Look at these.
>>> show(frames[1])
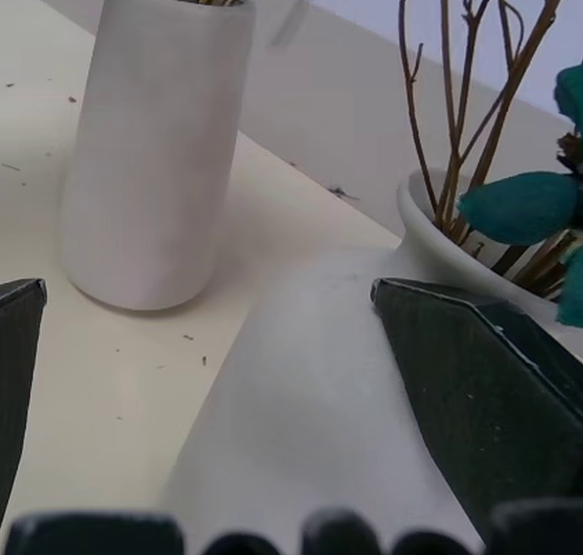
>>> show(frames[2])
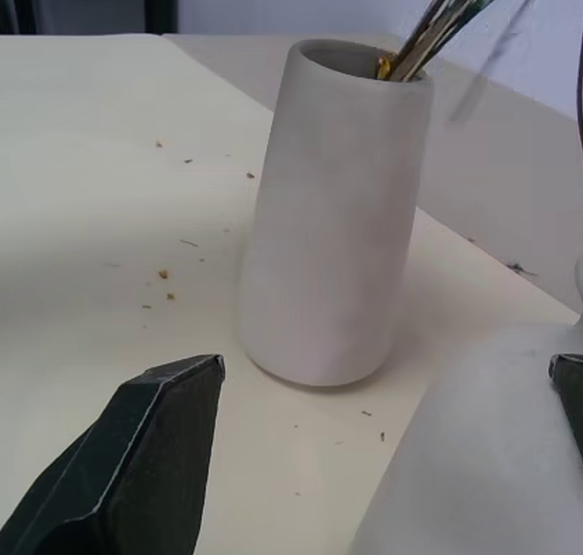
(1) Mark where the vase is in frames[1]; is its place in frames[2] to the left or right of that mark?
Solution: right
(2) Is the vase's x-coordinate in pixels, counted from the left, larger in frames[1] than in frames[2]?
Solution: no
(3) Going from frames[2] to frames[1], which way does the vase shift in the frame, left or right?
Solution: left
